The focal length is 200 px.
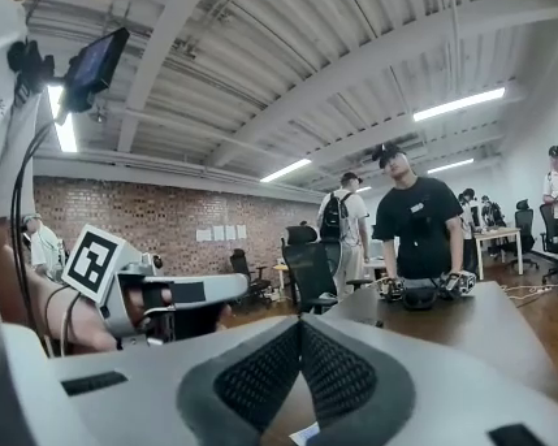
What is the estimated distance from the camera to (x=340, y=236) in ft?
6.41

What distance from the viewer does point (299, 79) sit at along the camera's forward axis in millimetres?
2058

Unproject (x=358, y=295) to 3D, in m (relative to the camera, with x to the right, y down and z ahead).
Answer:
(0.441, 0.414, 1.015)

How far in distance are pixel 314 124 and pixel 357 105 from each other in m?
0.76

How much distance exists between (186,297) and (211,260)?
393.9 centimetres

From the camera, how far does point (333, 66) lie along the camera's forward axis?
5.695 ft

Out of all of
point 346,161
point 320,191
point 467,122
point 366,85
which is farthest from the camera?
point 320,191

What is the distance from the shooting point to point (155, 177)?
3.22m

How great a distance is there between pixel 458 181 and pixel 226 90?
552.8cm

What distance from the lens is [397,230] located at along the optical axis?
1067 millimetres

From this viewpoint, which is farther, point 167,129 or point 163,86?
point 167,129

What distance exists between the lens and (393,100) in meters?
2.36

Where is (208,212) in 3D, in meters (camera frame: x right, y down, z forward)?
(-1.451, -0.212, 3.976)

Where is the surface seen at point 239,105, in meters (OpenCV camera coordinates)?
(-0.560, -1.605, 2.466)

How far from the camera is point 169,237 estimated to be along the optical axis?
333.4 centimetres

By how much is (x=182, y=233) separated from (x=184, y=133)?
1765 millimetres

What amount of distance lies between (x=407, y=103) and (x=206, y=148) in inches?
139.19

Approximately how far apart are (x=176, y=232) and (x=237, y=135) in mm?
2022

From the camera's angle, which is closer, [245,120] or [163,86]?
[163,86]

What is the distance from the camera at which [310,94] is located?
78.19 inches

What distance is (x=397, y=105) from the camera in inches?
97.43

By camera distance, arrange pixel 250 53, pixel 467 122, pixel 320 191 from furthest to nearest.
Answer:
1. pixel 320 191
2. pixel 467 122
3. pixel 250 53

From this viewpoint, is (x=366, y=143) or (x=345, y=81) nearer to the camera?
(x=345, y=81)
